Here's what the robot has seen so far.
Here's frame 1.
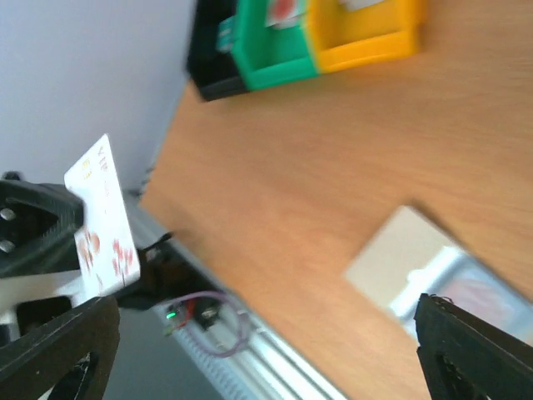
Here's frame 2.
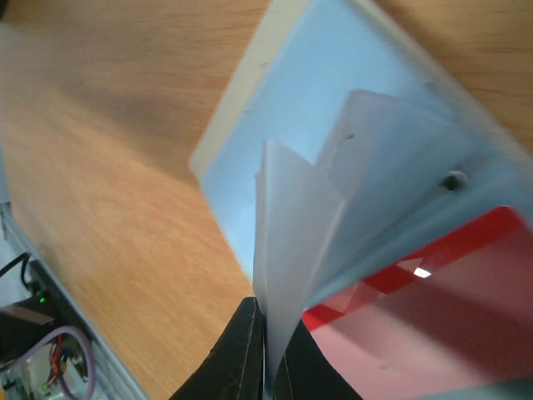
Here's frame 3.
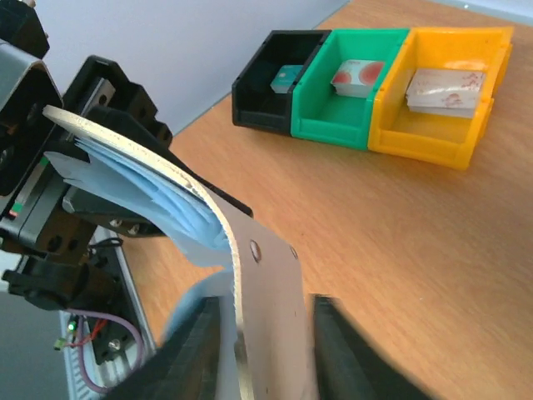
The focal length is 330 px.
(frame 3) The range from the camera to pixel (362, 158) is 18.3 inches.
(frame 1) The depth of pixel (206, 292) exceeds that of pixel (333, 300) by 4.7 inches.
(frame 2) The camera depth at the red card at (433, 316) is 3.6 inches.
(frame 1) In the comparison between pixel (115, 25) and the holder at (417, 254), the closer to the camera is the holder at (417, 254).
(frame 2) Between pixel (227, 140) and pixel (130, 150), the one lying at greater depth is pixel (130, 150).
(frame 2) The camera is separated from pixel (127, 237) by 9.4 inches.
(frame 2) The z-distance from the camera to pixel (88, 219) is 11.5 inches.
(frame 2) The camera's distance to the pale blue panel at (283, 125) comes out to 4.6 inches.
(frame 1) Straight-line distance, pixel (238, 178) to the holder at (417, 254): 11.8 inches.
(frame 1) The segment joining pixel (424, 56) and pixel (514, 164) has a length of 6.3 inches.
